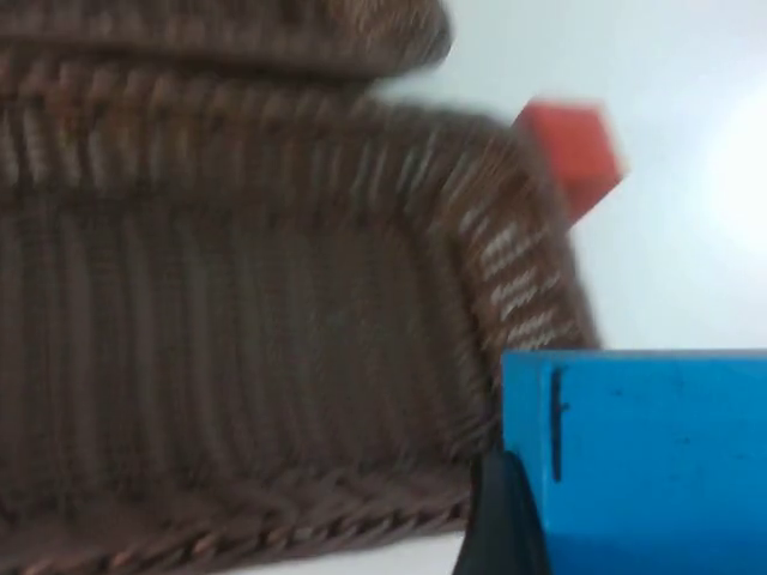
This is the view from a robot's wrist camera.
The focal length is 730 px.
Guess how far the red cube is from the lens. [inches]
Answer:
16.2
